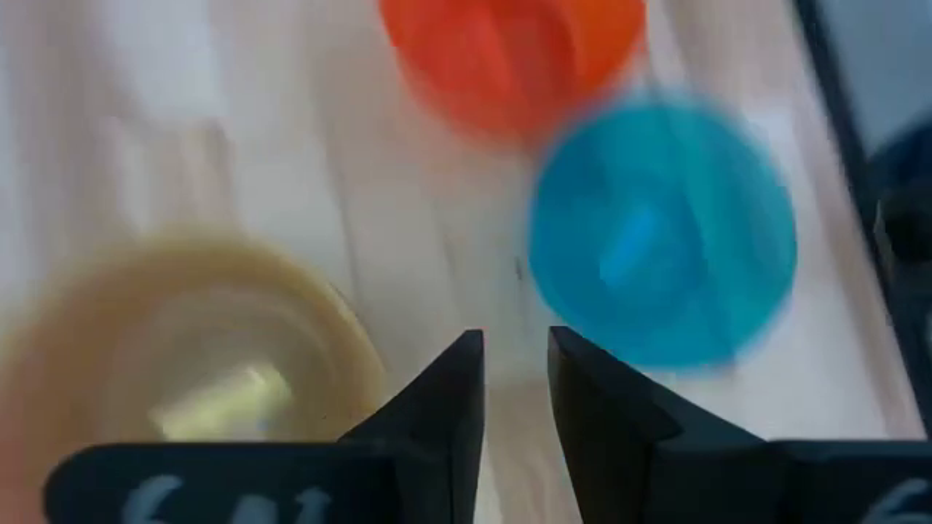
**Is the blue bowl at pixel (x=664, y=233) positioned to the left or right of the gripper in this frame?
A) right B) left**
A

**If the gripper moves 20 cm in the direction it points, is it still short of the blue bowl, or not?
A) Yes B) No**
B

